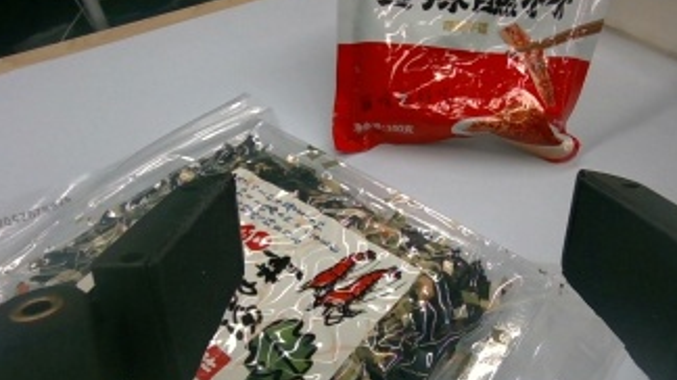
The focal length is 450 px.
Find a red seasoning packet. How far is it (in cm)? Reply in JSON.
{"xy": [467, 40], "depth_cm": 25.9}
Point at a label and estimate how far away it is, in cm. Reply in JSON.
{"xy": [324, 282], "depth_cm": 19.8}
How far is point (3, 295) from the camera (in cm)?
19.7
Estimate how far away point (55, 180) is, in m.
0.261
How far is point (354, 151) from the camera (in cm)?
28.0
